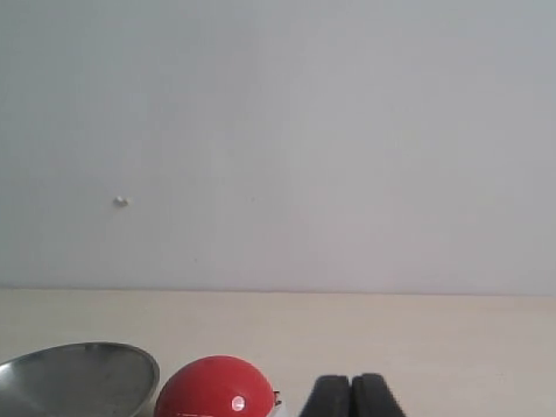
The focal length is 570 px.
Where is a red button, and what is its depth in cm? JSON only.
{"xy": [218, 396], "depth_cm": 42.3}
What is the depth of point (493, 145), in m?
0.633
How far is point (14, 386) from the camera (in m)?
0.558
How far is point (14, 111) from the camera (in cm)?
72.0
